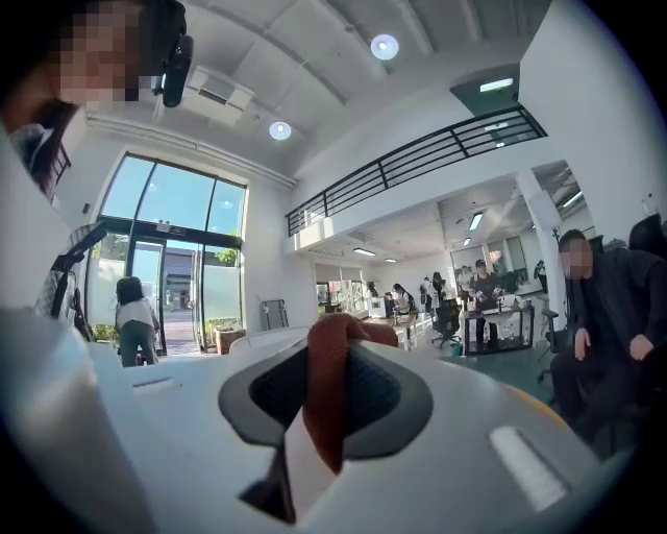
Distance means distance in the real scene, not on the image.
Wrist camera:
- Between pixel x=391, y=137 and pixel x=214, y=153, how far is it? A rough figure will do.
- ~4.1 metres
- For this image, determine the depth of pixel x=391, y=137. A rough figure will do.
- It's 2.5 metres away.
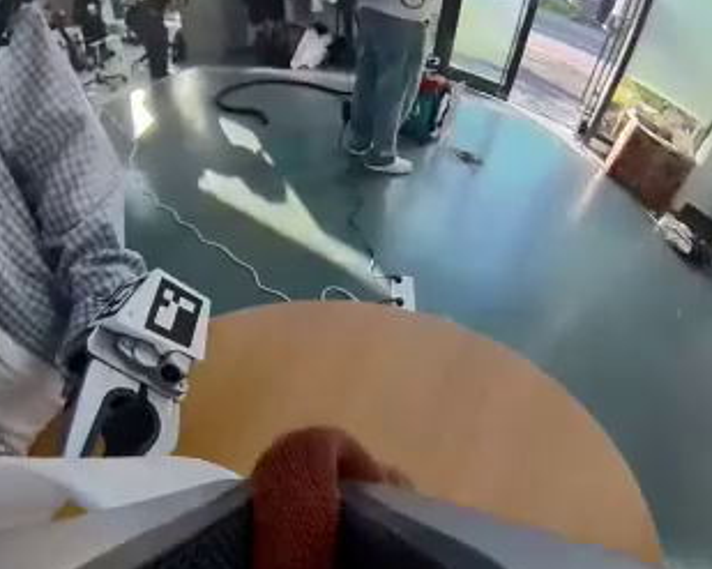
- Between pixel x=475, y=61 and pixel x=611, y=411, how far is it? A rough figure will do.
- ~3.1 metres
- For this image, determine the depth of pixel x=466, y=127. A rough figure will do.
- It's 2.6 metres away.
